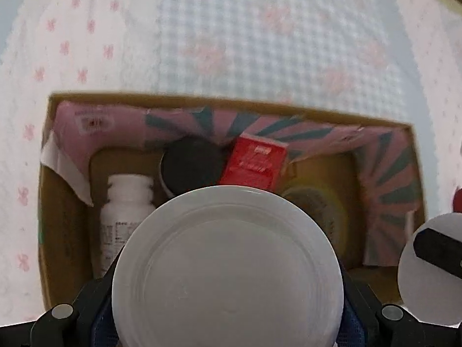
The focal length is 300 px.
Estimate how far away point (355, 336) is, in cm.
7.4
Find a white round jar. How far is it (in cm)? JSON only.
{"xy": [228, 297], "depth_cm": 8.3}
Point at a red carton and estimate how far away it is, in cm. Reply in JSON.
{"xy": [253, 162], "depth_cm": 22.1}
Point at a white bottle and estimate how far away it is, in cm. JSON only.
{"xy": [124, 212], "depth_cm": 19.6}
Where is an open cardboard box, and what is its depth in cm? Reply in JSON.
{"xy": [65, 248], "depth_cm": 16.5}
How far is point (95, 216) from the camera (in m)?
0.22
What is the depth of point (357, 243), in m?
0.30
